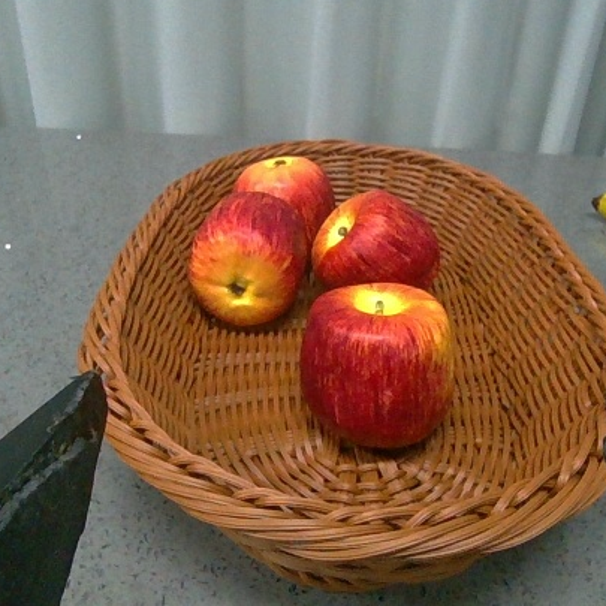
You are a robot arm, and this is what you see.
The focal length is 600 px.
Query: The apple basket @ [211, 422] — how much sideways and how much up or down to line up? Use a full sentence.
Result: The lateral and vertical move bringing the gripper in line with the apple basket @ [211, 422] is 5 centimeters left and 13 centimeters down.
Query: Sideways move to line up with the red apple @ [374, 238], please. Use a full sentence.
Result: The side offset from the fingertips to the red apple @ [374, 238] works out to 3 centimeters right.
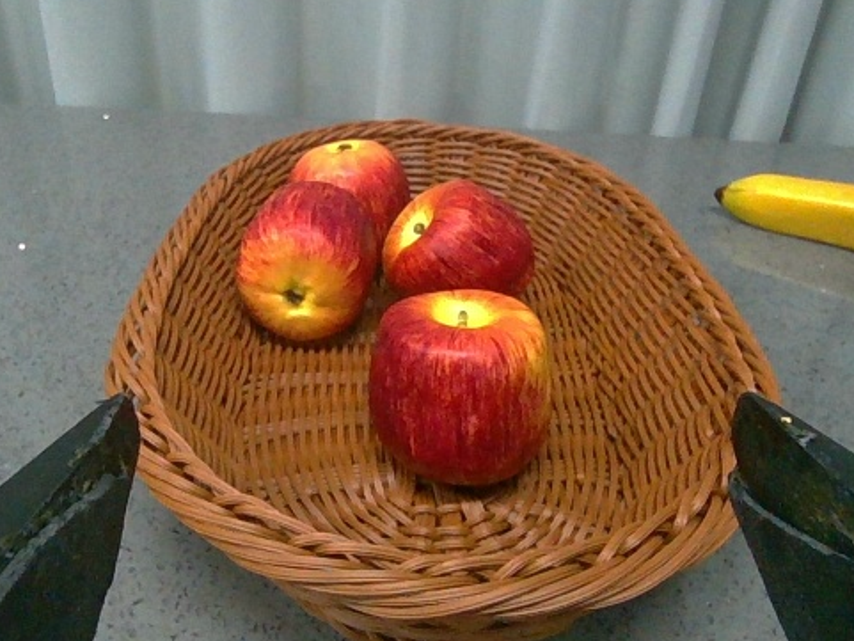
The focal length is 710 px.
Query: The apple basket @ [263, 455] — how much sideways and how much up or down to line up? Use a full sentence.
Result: The lateral and vertical move bringing the gripper in line with the apple basket @ [263, 455] is 5 centimeters left and 13 centimeters down.
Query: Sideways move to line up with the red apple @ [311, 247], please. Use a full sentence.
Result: The side offset from the fingertips to the red apple @ [311, 247] works out to 3 centimeters left.
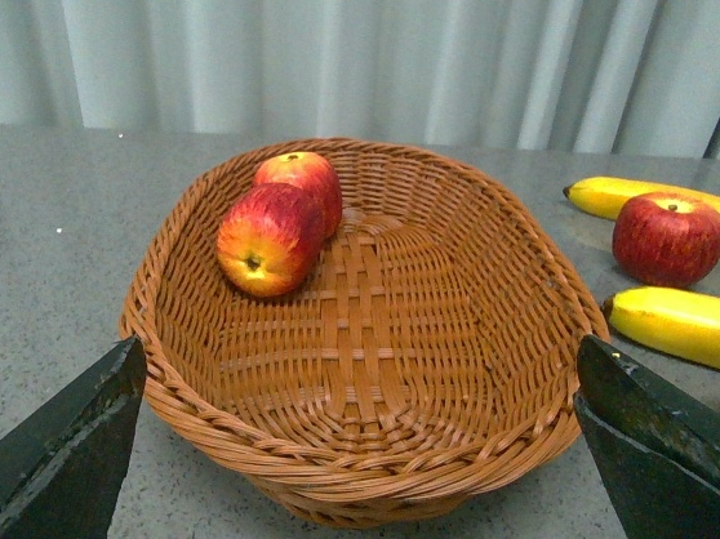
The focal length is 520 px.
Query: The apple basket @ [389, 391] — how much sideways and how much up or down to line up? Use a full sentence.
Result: The lateral and vertical move bringing the gripper in line with the apple basket @ [389, 391] is 4 centimeters right and 14 centimeters down.
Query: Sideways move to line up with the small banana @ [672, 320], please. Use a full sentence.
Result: The side offset from the fingertips to the small banana @ [672, 320] works out to 22 centimeters right.
